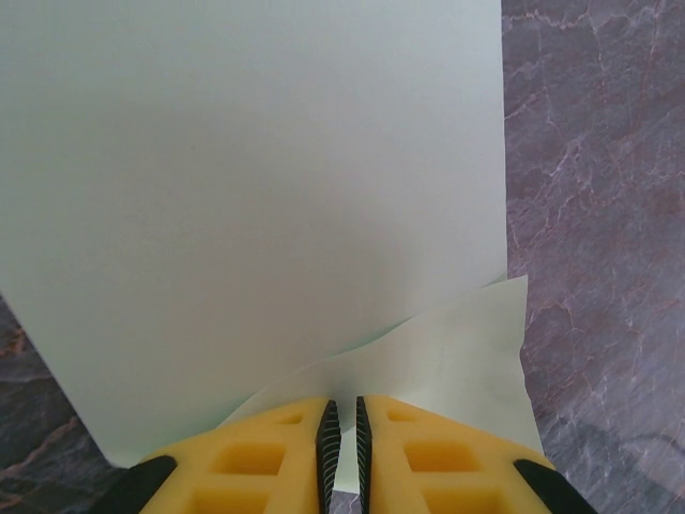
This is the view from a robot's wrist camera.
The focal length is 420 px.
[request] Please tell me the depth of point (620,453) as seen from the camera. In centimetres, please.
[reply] 18.6 centimeters
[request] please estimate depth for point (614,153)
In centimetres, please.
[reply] 12.4 centimeters
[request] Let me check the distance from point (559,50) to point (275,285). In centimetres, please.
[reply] 8.8 centimeters
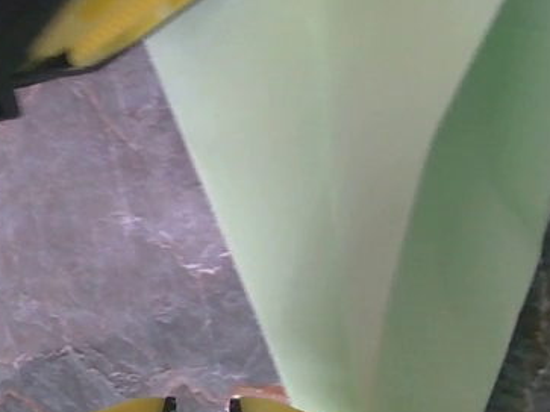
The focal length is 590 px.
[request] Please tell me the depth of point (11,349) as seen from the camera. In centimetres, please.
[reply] 21.6 centimeters
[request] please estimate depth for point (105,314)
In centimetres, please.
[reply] 16.4 centimeters
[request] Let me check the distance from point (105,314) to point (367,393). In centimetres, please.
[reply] 8.6 centimeters
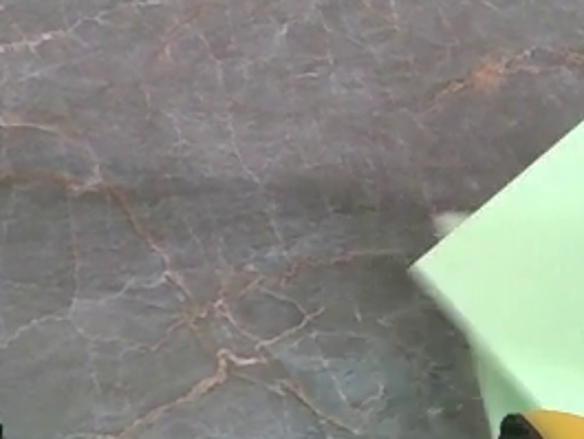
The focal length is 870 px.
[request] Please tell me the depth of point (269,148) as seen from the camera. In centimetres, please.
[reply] 28.8 centimeters
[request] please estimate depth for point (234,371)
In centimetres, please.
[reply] 25.7 centimeters
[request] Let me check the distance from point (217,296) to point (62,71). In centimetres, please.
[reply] 8.8 centimeters
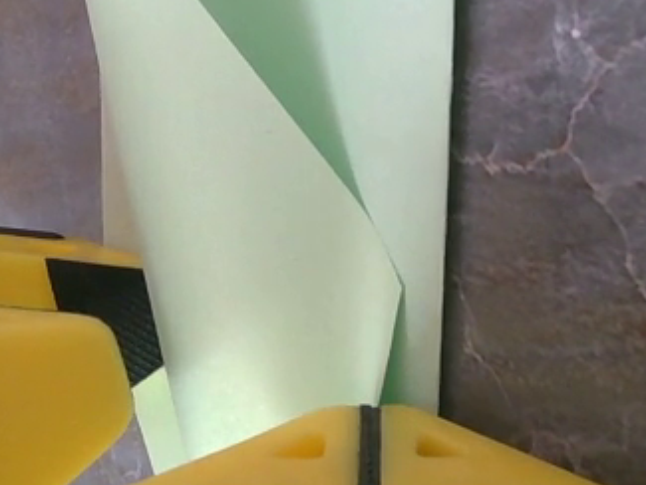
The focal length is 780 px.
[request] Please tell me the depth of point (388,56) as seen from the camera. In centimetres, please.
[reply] 8.8 centimeters
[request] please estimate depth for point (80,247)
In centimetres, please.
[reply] 15.6 centimeters
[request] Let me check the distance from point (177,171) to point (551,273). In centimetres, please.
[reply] 6.3 centimeters
